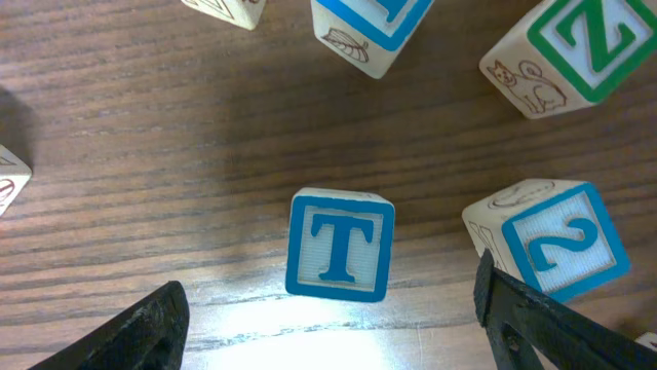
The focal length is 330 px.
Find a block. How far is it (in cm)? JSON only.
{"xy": [341, 220], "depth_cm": 9.6}
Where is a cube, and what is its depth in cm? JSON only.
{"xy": [541, 224], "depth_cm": 9.6}
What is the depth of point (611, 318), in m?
0.127
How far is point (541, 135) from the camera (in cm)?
12.5
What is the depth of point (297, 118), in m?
0.125
